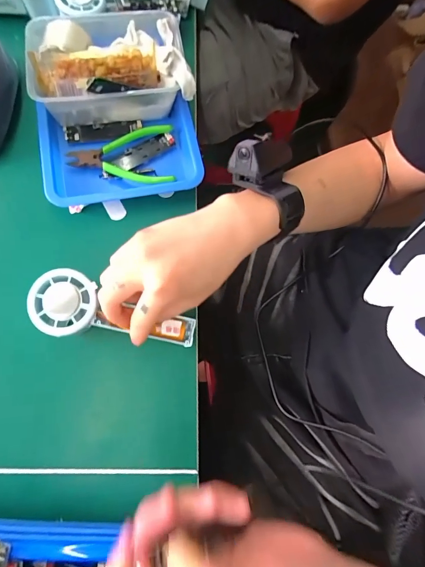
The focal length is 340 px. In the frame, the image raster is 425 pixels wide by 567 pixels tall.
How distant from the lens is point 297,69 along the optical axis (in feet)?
2.140

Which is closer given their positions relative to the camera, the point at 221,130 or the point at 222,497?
the point at 222,497

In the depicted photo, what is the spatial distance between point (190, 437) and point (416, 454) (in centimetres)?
19.4

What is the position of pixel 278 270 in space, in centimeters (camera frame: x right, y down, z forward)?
(7.6, -2.2, 44.6)

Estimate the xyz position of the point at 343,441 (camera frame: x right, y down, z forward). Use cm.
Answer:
(11.9, 14.9, 36.3)

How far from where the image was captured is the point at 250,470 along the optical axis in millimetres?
411

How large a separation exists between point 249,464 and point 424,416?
7.45 inches

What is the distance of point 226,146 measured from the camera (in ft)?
3.055

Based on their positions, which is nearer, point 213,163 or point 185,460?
point 185,460

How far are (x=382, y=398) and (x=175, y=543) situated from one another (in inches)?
9.55

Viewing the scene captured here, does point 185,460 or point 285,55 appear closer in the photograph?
point 185,460

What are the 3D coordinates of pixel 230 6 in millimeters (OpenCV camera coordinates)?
(28, -539, 613)

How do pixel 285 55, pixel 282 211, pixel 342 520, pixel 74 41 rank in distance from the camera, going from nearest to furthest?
1. pixel 282 211
2. pixel 74 41
3. pixel 342 520
4. pixel 285 55

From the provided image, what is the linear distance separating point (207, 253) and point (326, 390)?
0.205 m

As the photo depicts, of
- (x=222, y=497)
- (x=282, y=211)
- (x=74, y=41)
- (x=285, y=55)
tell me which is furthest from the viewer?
(x=285, y=55)

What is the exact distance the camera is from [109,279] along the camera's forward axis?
265mm

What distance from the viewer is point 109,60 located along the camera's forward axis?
1.020ft

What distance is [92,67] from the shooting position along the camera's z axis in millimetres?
307

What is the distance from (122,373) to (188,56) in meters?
0.478

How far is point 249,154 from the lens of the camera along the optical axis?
284 millimetres

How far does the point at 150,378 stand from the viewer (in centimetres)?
34.9

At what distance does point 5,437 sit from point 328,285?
0.415 metres

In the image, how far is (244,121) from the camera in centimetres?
70.1
